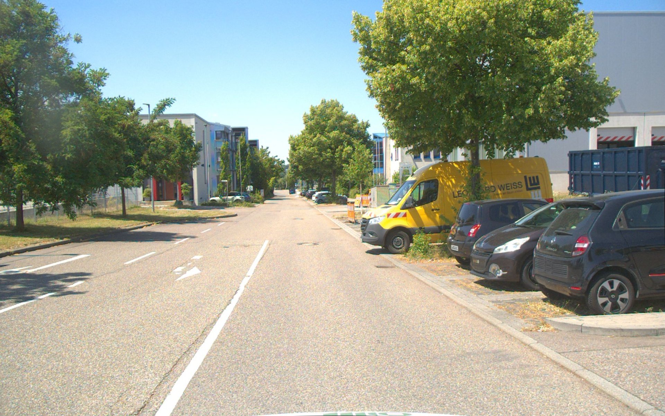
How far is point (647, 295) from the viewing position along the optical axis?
7.19 metres

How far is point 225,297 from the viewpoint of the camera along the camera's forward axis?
31.5 feet

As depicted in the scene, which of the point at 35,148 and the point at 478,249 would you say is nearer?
the point at 478,249

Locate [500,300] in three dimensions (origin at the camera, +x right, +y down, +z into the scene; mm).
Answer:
(2525, 1424, 8689)

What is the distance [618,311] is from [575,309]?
729mm

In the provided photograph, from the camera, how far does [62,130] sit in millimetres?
20522

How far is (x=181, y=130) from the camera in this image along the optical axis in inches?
2197

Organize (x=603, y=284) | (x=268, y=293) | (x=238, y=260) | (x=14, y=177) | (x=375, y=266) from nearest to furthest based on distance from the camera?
(x=603, y=284) → (x=268, y=293) → (x=375, y=266) → (x=238, y=260) → (x=14, y=177)

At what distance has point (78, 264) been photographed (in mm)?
15389

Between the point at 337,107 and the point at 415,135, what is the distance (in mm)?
50459

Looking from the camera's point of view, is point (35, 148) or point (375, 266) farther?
point (35, 148)

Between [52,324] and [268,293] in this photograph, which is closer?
[52,324]

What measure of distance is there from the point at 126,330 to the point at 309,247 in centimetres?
1210

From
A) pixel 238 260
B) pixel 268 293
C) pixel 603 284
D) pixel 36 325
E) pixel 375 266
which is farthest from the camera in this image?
pixel 238 260

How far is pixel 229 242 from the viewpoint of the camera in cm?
2188

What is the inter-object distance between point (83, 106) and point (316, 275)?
12388mm

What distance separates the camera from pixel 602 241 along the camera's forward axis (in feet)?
23.6

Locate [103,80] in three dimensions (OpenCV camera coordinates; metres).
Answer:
(-9.19, -4.65, 21.94)

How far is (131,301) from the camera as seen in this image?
9358 millimetres

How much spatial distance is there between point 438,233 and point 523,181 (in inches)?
118

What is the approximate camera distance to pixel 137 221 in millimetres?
33928

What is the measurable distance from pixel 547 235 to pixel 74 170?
58.1 ft

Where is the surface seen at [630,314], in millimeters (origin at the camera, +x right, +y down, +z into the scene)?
(3537, 1260, 6748)
